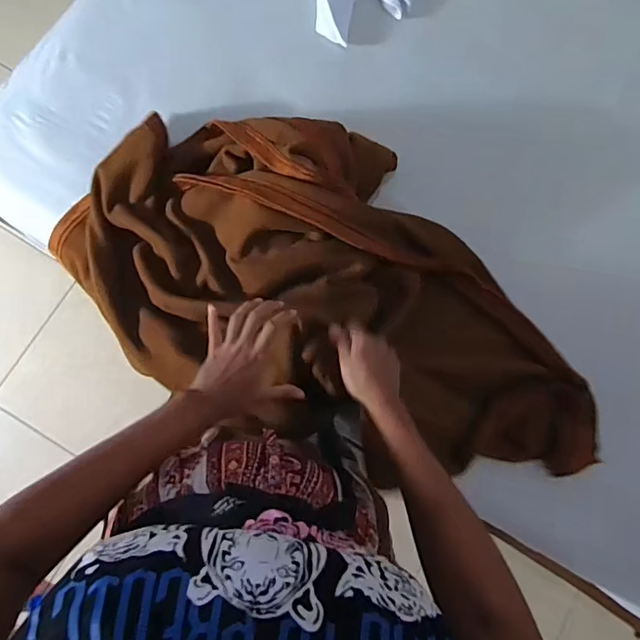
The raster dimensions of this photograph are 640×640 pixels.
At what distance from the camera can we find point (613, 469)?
1057 mm

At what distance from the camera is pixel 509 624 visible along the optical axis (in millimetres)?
404

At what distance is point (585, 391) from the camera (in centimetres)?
79.3

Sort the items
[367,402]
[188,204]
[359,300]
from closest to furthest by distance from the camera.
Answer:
[367,402] < [359,300] < [188,204]

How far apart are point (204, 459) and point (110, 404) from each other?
961mm

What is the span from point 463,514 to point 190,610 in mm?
290

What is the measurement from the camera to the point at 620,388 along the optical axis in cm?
105.7

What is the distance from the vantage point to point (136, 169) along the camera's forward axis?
76.8 centimetres

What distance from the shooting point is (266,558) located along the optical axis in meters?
0.289

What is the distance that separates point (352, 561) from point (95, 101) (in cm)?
86.9

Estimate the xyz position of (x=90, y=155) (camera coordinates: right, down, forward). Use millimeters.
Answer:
(-401, -288, 851)

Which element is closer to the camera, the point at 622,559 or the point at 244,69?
the point at 244,69

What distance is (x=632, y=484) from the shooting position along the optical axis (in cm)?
103.0

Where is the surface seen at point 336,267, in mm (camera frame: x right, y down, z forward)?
(23, -79, 741)

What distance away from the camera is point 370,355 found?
0.574 m

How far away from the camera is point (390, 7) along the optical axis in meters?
0.903

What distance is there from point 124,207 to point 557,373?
0.722 metres

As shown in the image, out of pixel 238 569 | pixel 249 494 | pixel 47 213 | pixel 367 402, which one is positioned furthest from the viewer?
pixel 47 213

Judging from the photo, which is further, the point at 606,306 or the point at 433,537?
the point at 606,306

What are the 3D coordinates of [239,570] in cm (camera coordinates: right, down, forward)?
(-4.4, 13.6, 28.0)

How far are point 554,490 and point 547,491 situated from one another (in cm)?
1.5

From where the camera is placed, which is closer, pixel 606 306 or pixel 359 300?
pixel 359 300

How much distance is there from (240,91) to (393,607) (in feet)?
2.818
